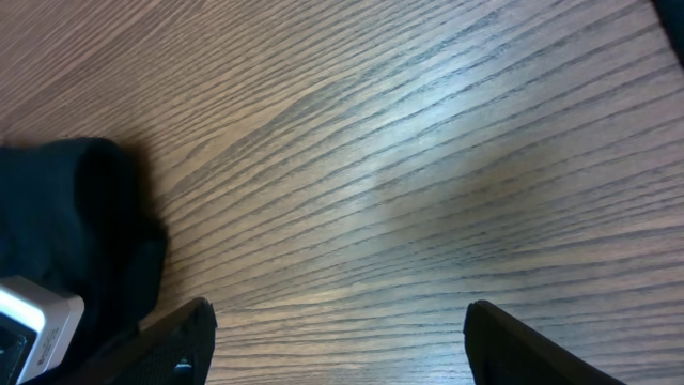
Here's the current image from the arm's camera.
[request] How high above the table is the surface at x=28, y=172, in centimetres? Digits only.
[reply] 5.1
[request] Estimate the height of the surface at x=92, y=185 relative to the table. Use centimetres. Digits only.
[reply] 4.1
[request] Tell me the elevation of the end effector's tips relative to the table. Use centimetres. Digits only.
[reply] 11.3
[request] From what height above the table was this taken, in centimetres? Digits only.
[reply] 19.6
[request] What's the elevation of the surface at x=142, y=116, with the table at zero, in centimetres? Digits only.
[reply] 0.0
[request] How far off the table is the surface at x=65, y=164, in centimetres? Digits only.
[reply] 5.1
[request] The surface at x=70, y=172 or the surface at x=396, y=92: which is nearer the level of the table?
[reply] surface at x=396, y=92
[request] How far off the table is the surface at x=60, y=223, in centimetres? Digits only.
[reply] 5.3
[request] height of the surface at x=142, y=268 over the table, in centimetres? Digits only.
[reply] 1.8
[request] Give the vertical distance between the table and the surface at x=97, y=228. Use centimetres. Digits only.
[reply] 4.3
